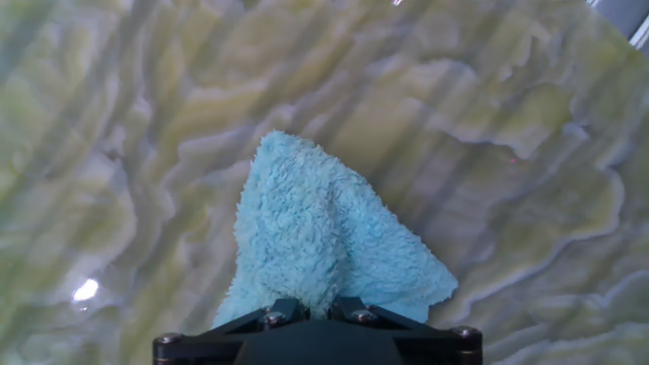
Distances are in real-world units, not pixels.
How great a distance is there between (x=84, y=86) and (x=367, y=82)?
15.2 cm

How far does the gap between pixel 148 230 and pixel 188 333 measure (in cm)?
6.6

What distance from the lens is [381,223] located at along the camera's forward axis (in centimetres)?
19.1

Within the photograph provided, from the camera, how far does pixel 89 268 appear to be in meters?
0.259

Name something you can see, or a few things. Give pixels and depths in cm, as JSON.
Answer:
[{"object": "cloth", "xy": [315, 233], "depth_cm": 17.9}, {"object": "table", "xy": [121, 152], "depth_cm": 25.0}]

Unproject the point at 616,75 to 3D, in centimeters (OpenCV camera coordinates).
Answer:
(17.5, -6.2, 27.9)

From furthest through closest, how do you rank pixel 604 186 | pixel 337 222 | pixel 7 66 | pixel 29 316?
pixel 604 186 > pixel 29 316 > pixel 7 66 > pixel 337 222

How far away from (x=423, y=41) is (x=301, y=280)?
0.525 ft

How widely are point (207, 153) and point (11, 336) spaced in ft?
0.502

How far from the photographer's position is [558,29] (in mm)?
270

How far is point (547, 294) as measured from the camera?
29.7cm

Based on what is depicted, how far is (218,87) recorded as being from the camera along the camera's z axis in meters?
0.251

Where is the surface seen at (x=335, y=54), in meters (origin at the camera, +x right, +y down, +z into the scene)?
(0.004, -0.069, 0.256)

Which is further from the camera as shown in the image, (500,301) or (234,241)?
(500,301)

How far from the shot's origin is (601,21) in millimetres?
273

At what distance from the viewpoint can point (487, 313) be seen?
29.4 cm

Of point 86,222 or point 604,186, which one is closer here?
point 86,222

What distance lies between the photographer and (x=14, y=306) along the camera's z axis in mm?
258
